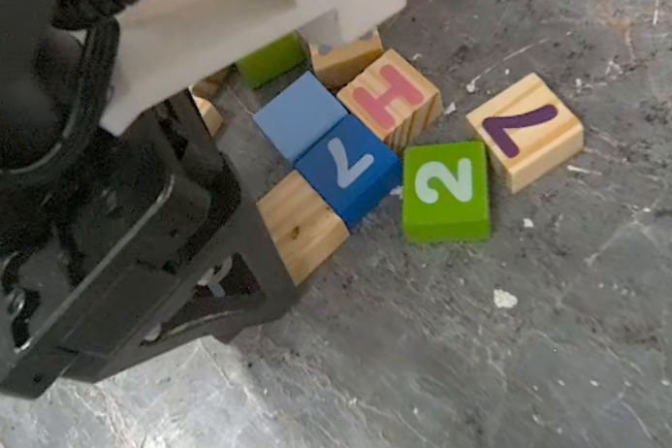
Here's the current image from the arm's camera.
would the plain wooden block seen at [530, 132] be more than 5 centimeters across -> no
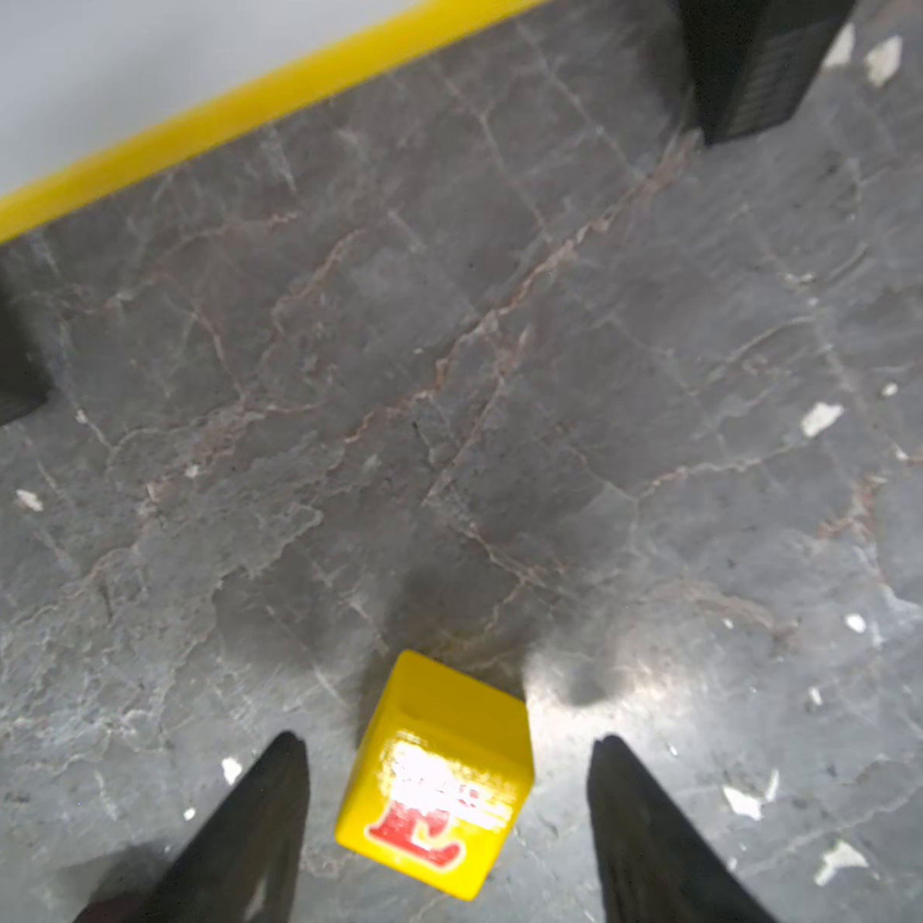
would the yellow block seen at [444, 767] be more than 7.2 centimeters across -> no
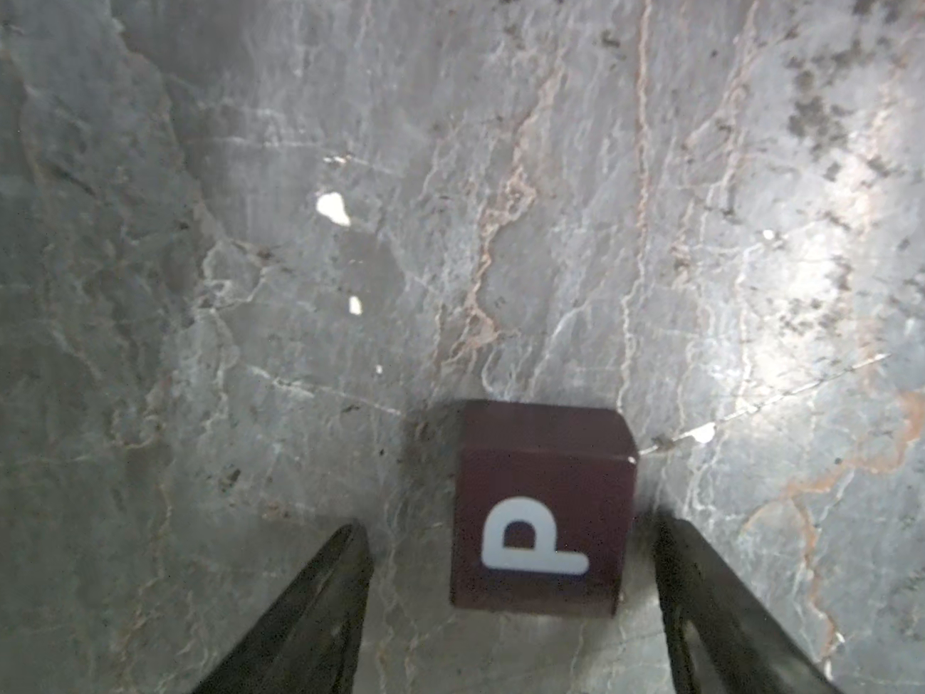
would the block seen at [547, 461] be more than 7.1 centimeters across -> no
